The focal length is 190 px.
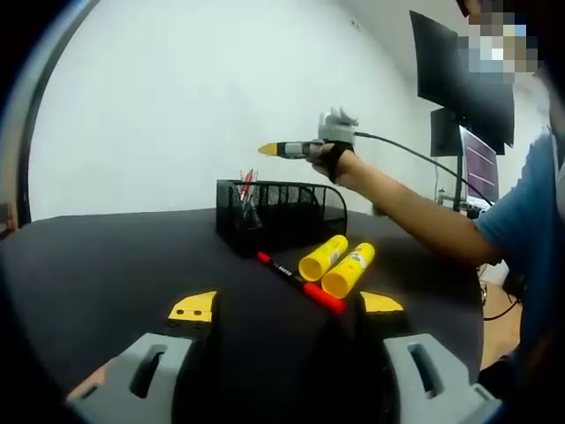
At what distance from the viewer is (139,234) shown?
272 millimetres

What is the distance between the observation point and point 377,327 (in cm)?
7.0

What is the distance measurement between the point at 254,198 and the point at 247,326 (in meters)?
0.244

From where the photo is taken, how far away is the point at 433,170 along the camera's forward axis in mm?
1815

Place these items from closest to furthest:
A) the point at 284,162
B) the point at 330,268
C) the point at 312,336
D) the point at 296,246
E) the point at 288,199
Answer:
1. the point at 312,336
2. the point at 330,268
3. the point at 296,246
4. the point at 288,199
5. the point at 284,162

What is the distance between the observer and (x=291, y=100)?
27.62 inches

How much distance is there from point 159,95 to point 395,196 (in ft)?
2.218

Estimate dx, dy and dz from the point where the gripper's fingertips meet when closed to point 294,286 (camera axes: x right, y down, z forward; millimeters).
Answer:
(11, 26, 57)

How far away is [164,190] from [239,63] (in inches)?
21.19

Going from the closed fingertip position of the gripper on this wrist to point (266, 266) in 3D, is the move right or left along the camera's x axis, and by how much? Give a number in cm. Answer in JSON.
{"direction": "left", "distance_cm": 2.2}

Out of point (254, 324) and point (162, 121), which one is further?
point (162, 121)

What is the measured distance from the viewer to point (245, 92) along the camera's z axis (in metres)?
0.578

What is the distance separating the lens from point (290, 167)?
2.513 feet

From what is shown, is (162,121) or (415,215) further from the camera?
(162,121)

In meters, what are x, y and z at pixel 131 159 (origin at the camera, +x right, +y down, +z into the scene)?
(-0.458, -0.156, 0.394)

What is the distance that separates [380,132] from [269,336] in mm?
1438

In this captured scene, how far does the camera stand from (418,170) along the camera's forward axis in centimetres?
177.6

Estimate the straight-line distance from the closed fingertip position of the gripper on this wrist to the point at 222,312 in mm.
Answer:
59

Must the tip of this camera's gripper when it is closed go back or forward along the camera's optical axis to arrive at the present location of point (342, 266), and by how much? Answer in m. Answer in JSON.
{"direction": "forward", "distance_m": 0.052}

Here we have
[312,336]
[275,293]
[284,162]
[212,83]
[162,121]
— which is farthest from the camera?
[284,162]

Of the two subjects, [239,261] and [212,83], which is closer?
[239,261]

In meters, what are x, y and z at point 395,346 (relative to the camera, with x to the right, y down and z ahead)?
(0.045, 0.056, 0.052)

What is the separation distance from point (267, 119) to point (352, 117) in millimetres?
465

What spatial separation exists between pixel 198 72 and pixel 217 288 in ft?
2.166

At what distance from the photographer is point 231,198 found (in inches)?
10.74

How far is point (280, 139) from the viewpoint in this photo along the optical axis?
27.94 inches

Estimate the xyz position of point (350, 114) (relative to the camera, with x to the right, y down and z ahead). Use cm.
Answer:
(10.9, -16.6, 27.5)
